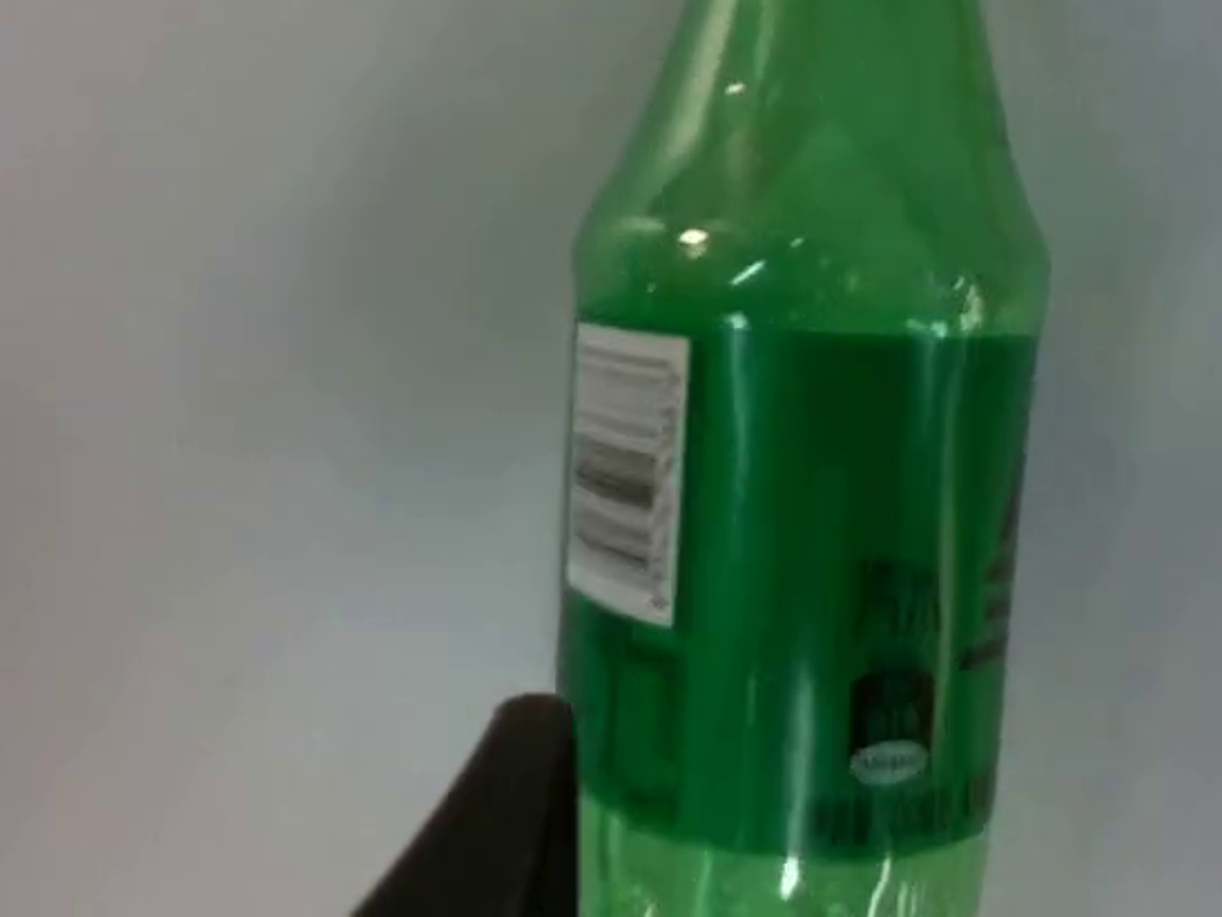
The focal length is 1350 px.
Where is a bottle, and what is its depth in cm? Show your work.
Pixel: (806, 516)
Edges: (574, 373), (1033, 393)
Size in the image = sqrt((1033 - 574)^2 + (393 - 373)^2) = 459 px
Actual size: about 5.8 cm
Distance from the camera = focal length * actual size / size in the image = 1350 * 5.8 / 459 = 17.1 cm
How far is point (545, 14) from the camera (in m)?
0.21
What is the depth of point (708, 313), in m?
0.16
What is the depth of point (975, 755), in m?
0.17
